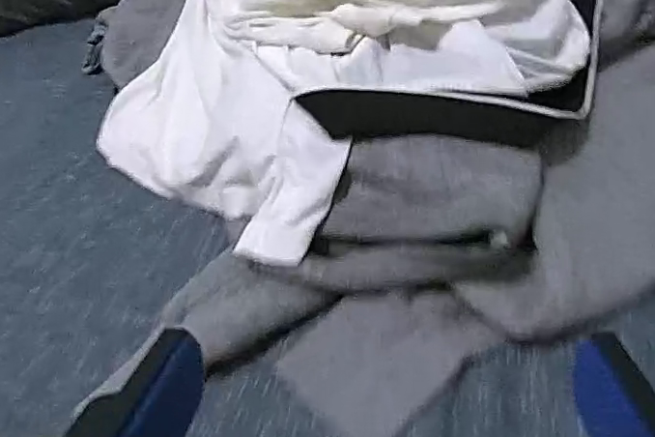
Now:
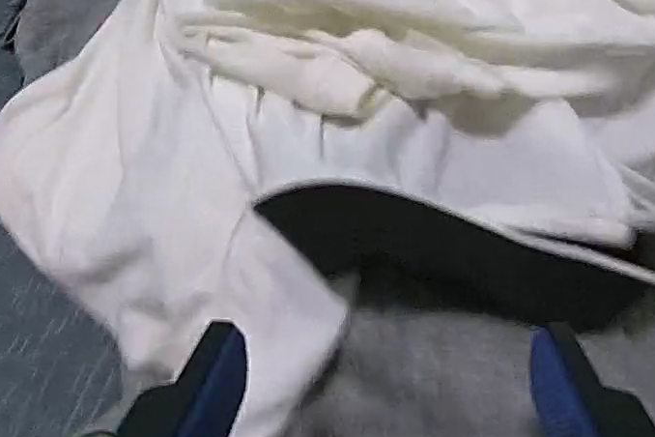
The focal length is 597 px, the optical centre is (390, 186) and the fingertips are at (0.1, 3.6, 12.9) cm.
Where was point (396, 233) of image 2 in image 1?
[373, 108]
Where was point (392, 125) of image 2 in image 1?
[367, 51]
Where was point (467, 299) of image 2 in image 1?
[421, 132]
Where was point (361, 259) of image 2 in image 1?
[356, 120]
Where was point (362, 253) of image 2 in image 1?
[356, 116]
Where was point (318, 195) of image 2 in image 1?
[323, 95]
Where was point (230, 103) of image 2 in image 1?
[272, 56]
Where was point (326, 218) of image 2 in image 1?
[330, 105]
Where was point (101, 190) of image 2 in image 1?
[197, 130]
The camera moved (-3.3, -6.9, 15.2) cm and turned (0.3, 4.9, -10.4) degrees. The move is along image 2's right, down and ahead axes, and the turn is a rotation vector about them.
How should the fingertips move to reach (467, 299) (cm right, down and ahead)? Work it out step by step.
Same point in image 1: (421, 132)
Lens distortion: small
Without the rotation = (421, 132) rotated by (-0.3, -4.9, 10.4) degrees = (379, 137)
Disparity in y = 137 − 299 = -162 px
Pixels from centre = 137 − 186 = -49 px
Depth = (focal length × move down − pixels from centre × move ahead) / disparity = (597 × (-6.9) − (-49) × 15.2) / (-162) = (-4119.3 − (-744.8)) / (-162) = -3374.5 / (-162) = 20.8 cm
Right of the camera = (x − centre x) × depth / focal length = (467 − 390) × 20.8 / 597 = 2.7 cm
Down from the camera = (y − centre y) × depth / focal length = (299 − 186) × 20.8 / 597 = 3.9 cm
Offset = (right, down, depth) − fingertips = (2.7, 3.9, 20.8) − (0.1, 3.6, 12.9) = (2.6, 0.3, 7.9) cm
Between the fingers? no
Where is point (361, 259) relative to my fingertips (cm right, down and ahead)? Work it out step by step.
Same point in image 1: (356, 120)
Lens distortion: small
Without the rotation = (356, 120) rotated by (-0.3, -4.9, 10.4) degrees = (317, 113)
Disparity in y = 113 − 259 = -146 px
Pixels from centre = 113 − 186 = -73 px
Depth = (focal length × move down − pixels from centre × move ahead) / disparity = (597 × (-6.9) − (-73) × 15.2) / (-146) = (-4119.3 − (-1109.6)) / (-146) = -3009.7 / (-146) = 20.6 cm
Right of the camera = (x − centre x) × depth / focal length = (361 − 390) × 20.6 / 597 = -1.0 cm
Down from the camera = (y − centre y) × depth / focal length = (259 − 186) × 20.6 / 597 = 2.5 cm
Offset = (right, down, depth) − fingertips = (-1.0, 2.5, 20.6) − (0.1, 3.6, 12.9) = (-1.1, -1.1, 7.7) cm
Between the fingers? no
